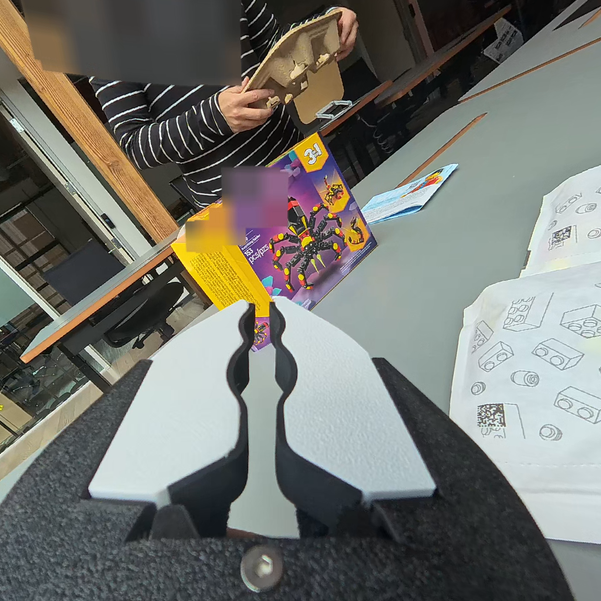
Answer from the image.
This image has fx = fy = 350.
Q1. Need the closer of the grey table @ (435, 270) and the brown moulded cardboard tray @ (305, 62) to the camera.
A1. The grey table.

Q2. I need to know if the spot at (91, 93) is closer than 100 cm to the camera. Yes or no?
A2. No.

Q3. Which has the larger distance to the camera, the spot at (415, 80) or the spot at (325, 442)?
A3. The spot at (415, 80).

